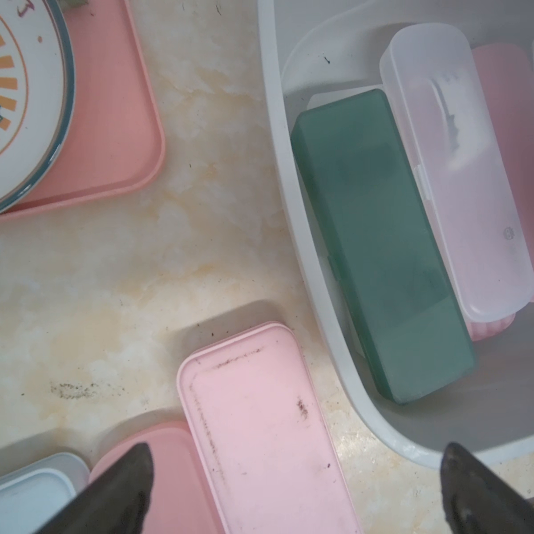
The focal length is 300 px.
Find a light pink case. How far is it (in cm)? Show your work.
Location: (243, 382)
Endpoints: (204, 465), (325, 424)
Size in pixels = √((325 - 204)² + (465 - 424)²) = 128 px
Real size ≈ 8.7 cm
Depth = focal length × real size / size in pixels = 300 × 8.7 / 128 = 20.4 cm
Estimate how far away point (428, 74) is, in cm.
22.1
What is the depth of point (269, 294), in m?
0.24
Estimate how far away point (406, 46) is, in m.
0.22
